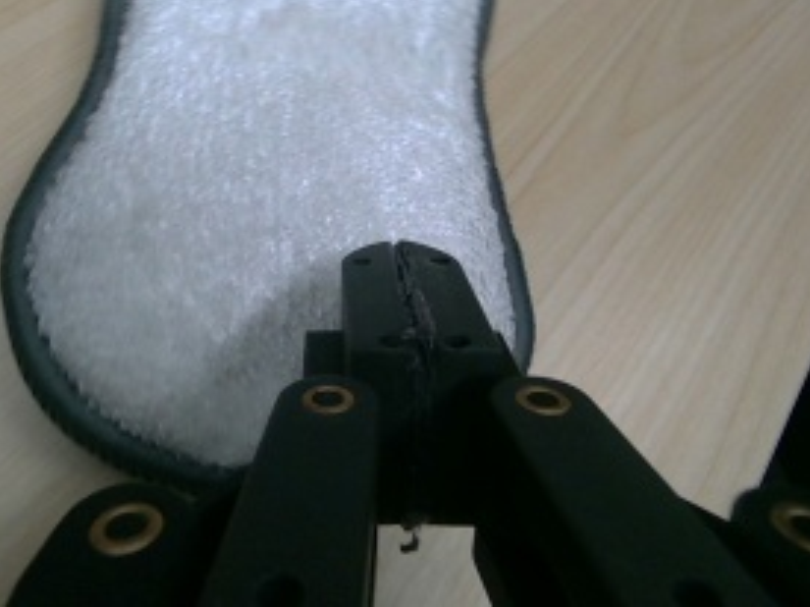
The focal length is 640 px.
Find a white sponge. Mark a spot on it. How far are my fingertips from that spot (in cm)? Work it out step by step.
Where the fingertips would meet: at (393, 296), depth ≈ 11.4 cm
White sponge: at (284, 145), depth ≈ 14.2 cm
Forward = object depth - fingertip depth = 14.2 - 11.4 = 2.8 cm
Right of the fingertips ≈ -2.2 cm
Down from the fingertips ≈ -3.1 cm
Distance = √(forward² + right² + down²) = √(2.8² + (-2.2)² + (-3.1)²) = 4.7 cm
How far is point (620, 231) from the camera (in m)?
0.160
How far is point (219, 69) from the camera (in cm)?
14.6
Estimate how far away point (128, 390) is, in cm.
11.6
